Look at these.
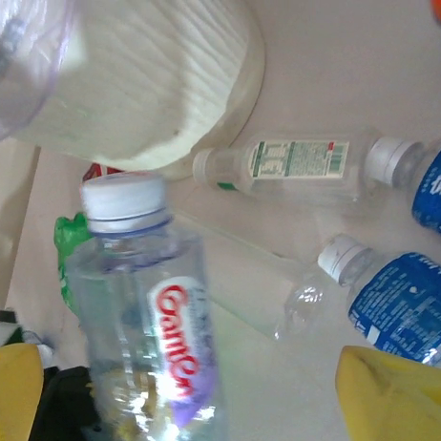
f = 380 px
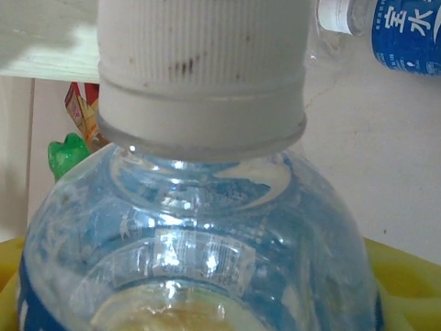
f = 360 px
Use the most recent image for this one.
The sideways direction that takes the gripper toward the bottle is right.
